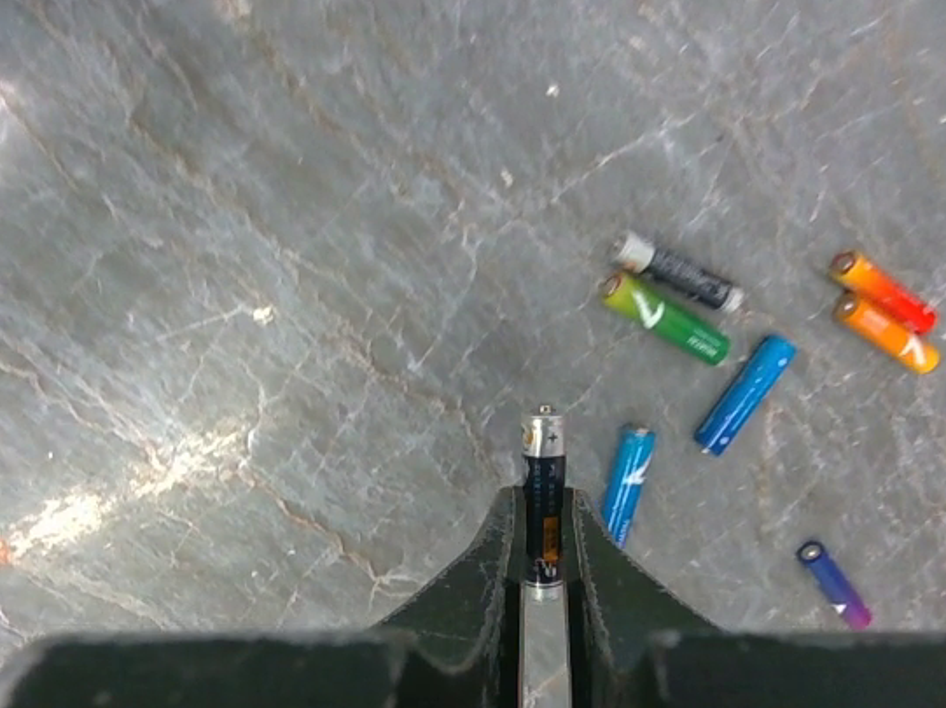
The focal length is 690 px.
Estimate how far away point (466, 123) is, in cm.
17.7
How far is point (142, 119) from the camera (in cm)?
15.6
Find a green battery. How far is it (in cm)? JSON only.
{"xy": [628, 294], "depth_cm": 19.3}
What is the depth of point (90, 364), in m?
0.17
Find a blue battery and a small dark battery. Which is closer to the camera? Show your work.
Blue battery: at (740, 399), depth ~ 21.6 cm
Small dark battery: at (542, 425), depth ~ 14.3 cm
Compare the depths: 14.3 < 21.6
Answer: small dark battery
